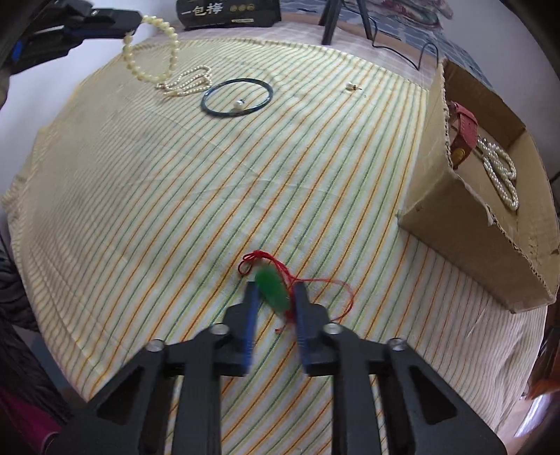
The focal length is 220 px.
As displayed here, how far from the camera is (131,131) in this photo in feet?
0.57

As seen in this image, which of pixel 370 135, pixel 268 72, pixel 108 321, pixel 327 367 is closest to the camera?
pixel 327 367

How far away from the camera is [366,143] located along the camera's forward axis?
0.15 metres

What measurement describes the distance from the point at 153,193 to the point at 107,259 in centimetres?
6.5

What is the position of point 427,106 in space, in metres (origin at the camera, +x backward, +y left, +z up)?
(-0.169, -0.174, 0.144)

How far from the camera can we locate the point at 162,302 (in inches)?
4.64

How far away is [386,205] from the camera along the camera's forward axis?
0.442ft

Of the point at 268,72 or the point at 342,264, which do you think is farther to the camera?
the point at 268,72

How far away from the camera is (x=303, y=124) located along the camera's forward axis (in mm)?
161

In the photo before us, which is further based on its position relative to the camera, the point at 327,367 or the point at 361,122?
the point at 361,122

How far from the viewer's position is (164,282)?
0.12 meters

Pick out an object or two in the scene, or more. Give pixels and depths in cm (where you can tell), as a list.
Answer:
- white pearl strand [501,175]
- green pendant [272,288]: 11.8 cm
- small pearl earring [238,105]: 16.7 cm
- striped cloth [174,217]: 13.7 cm
- red strap [464,130]
- cardboard box [466,224]

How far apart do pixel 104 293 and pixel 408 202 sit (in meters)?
0.23

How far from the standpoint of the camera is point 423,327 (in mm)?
106

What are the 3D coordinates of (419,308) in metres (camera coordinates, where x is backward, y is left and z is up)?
(-0.111, -0.093, -0.049)

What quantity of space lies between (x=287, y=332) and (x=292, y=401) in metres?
0.04

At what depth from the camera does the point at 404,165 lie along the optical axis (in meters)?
0.15

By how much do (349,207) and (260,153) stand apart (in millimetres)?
75
